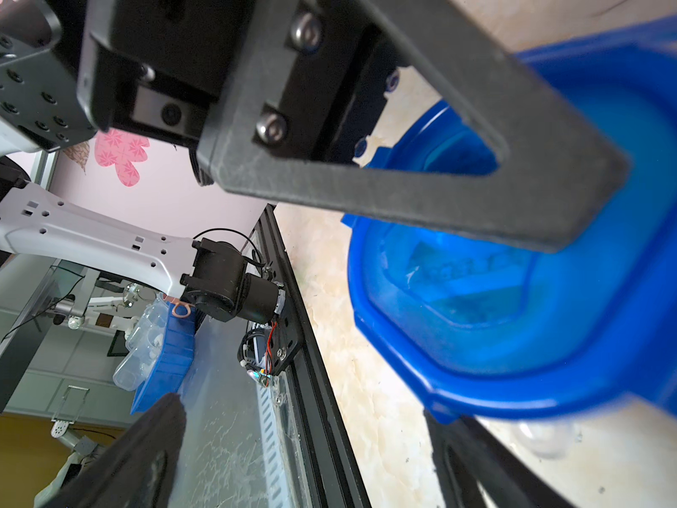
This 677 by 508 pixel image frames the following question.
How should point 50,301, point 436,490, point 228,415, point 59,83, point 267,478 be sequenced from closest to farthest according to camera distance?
1. point 59,83
2. point 436,490
3. point 267,478
4. point 228,415
5. point 50,301

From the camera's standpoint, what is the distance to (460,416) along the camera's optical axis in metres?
0.09

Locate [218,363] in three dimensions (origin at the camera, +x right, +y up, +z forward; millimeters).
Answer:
(-253, -213, 573)

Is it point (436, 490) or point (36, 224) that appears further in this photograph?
point (36, 224)

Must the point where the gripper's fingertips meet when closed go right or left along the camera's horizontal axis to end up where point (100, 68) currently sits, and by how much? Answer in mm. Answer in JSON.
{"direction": "left", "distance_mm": 47}

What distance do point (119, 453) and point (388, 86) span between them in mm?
120

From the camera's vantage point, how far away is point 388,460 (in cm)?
23.2

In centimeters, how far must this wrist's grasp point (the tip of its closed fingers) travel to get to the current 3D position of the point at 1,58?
20.2

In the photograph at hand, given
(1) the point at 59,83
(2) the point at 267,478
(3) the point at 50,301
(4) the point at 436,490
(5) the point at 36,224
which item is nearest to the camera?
(1) the point at 59,83

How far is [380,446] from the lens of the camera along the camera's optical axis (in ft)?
0.79

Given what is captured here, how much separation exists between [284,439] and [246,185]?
331 millimetres

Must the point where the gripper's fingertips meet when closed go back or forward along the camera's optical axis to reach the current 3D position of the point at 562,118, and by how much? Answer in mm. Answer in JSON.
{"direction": "back", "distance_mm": 44}

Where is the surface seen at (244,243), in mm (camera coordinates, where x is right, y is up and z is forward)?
(-251, 27, 726)

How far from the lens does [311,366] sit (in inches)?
13.55

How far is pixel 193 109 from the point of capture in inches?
3.06

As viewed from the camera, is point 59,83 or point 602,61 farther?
point 59,83

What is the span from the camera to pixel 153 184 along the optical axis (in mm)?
592

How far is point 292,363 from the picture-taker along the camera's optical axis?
37.8 centimetres

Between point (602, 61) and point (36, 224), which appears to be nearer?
point (602, 61)

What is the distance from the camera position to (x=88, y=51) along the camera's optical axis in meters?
0.06

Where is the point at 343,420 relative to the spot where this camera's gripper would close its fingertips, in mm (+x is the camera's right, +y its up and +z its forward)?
(14, -100, 183)

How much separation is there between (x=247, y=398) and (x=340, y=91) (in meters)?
0.45

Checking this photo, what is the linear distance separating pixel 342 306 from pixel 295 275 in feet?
0.46

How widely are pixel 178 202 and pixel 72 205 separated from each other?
358mm

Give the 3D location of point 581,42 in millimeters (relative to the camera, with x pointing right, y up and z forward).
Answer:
(56, 46, 72)

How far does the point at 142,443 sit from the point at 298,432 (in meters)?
0.28

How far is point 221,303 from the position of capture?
36.8cm
